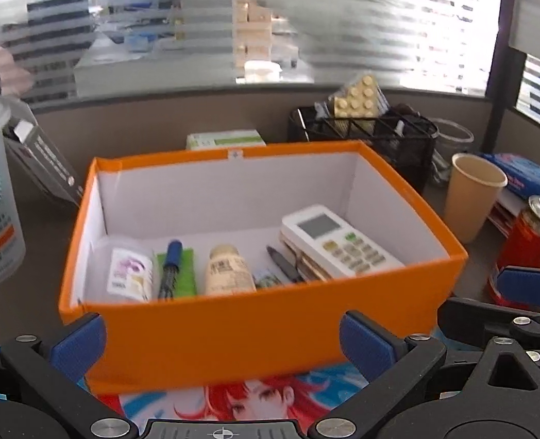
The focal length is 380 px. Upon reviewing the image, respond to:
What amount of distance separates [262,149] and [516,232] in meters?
0.278

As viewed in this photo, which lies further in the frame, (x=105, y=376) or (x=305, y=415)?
(x=305, y=415)

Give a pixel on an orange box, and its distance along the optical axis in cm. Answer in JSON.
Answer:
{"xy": [265, 330], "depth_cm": 23.9}

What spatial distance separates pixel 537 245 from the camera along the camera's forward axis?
309 mm

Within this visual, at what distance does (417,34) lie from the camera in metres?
0.502

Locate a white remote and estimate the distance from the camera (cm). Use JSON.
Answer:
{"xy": [339, 239], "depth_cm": 34.6}

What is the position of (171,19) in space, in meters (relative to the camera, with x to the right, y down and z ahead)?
(-0.111, -0.240, 0.405)

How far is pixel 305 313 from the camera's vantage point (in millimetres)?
239

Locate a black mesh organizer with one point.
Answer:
[378,140]

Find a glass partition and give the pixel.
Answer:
(223,21)

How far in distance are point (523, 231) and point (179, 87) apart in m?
0.428

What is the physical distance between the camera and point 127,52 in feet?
1.347

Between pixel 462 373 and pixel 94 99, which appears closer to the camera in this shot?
pixel 462 373

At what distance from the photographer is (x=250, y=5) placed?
423mm

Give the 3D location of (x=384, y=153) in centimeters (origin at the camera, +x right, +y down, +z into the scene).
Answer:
(14.5, -8.2, 46.7)

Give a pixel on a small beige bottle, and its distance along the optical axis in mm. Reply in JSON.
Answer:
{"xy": [228, 271], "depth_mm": 330}

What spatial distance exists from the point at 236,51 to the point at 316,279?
0.975 ft

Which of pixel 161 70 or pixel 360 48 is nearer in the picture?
pixel 161 70

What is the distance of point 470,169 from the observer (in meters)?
0.451

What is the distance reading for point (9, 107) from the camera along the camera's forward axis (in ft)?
0.982

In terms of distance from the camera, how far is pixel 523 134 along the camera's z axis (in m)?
0.563

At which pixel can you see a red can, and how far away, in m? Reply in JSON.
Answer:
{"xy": [532, 248], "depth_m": 0.314}

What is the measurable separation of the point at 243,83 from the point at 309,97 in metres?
0.093
